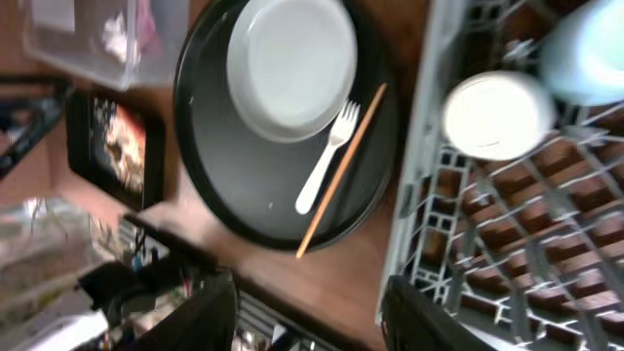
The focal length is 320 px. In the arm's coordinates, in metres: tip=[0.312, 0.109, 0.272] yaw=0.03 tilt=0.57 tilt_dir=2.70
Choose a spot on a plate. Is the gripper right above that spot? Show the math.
Plate: at (293, 47)
Spot straight below the gripper: (437, 170)
Offset right in the image ≈ -0.182 m
Offset up in the image ≈ 0.139 m
Image right, in the arm's axes = (cos(yaw), sin(yaw)) = (cos(0.03), sin(0.03)) = (1.000, 0.030)
Image up, in the arm's axes = (-sin(yaw), cos(yaw)) = (-0.030, 1.000)
Move = offset right × image right + offset up × image up = -0.182 × (1.000, 0.030) + 0.139 × (-0.030, 1.000) = (-0.186, 0.134) m
Goal = tip + move = (0.312, 0.109) + (-0.186, 0.134) = (0.126, 0.243) m
Distance to move = √((-0.186)² + 0.134²) = 0.229 m
Lined up (within 0.02 m)? 0.229 ≥ 0.02, so no
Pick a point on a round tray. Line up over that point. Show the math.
Round tray: at (250, 171)
Spot straight below the gripper: (437, 170)
Offset right in the image ≈ -0.265 m
Offset up in the image ≈ -0.028 m
Image right, in the arm's axes = (cos(yaw), sin(yaw)) = (cos(0.03), sin(0.03)) = (1.000, 0.030)
Image up, in the arm's axes = (-sin(yaw), cos(yaw)) = (-0.030, 1.000)
Move = offset right × image right + offset up × image up = -0.265 × (1.000, 0.030) + (-0.028) × (-0.030, 1.000) = (-0.264, -0.036) m
Goal = tip + move = (0.312, 0.109) + (-0.264, -0.036) = (0.048, 0.073) m
Distance to move = √((-0.264)² + (-0.036)²) = 0.266 m
Lined up already (within 0.02 m)? 0.266 ≥ 0.02, so no
